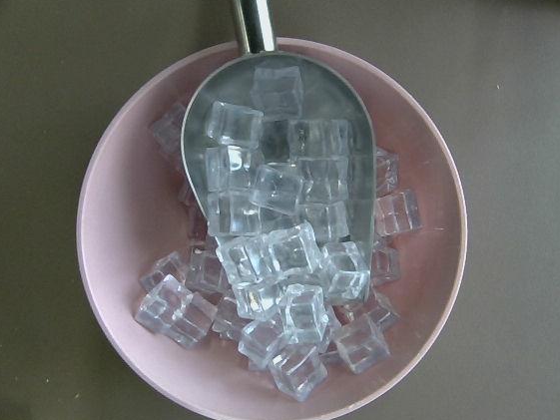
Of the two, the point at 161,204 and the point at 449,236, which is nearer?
the point at 449,236

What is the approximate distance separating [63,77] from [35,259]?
13.3cm

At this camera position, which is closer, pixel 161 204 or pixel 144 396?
pixel 161 204

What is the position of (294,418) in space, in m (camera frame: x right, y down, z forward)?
(0.008, 0.109, 0.239)

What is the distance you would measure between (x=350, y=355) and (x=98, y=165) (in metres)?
0.171

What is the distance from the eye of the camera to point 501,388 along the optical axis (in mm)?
335

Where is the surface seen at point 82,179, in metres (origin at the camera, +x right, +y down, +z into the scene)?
(-0.143, -0.022, 0.334)

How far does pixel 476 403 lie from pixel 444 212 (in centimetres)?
17.3

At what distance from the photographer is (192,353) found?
27.5cm

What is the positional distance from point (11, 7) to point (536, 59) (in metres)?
0.381

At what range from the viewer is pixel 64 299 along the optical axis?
1.096 ft

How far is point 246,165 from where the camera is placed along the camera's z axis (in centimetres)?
24.7

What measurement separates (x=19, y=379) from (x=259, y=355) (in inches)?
7.72

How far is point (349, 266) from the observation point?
0.790 ft

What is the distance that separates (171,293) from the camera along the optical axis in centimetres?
26.8

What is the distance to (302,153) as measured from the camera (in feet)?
0.805

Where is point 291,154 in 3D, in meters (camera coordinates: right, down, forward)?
(0.006, -0.030, 0.247)

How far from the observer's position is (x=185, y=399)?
0.779 feet

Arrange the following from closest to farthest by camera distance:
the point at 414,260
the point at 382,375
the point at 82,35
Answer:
1. the point at 382,375
2. the point at 414,260
3. the point at 82,35

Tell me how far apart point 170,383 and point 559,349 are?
0.279 metres

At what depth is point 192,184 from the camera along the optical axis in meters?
0.245

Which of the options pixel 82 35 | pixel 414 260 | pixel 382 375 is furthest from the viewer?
pixel 82 35

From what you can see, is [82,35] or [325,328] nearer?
[325,328]
